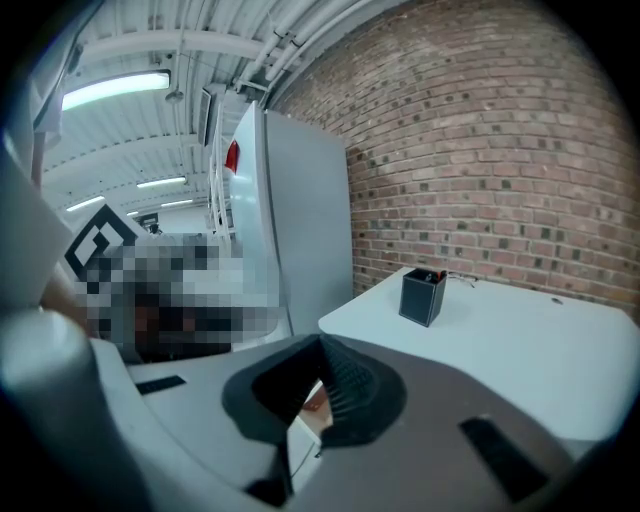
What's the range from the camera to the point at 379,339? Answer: 0.308 m
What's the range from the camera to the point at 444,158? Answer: 0.484 m
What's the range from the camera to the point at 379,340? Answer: 0.305 m
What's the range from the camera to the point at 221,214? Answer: 0.880 m
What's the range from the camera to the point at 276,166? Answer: 0.531 m
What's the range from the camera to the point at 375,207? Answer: 0.809 m
